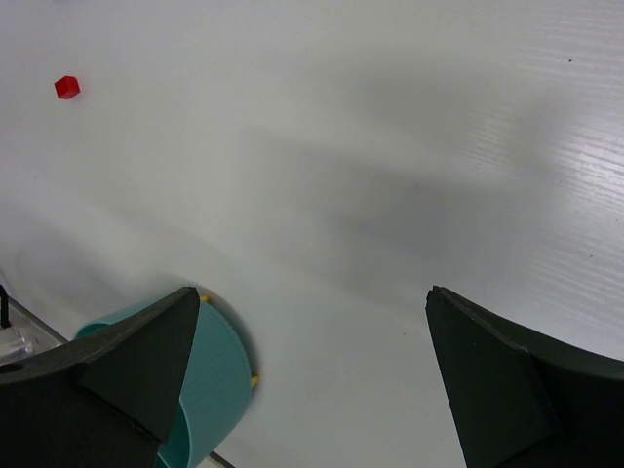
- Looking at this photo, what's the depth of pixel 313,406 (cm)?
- approximately 33.6 cm
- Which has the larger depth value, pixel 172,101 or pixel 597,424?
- pixel 172,101
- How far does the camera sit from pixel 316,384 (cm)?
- approximately 33.0 cm
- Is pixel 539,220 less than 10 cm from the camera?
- no
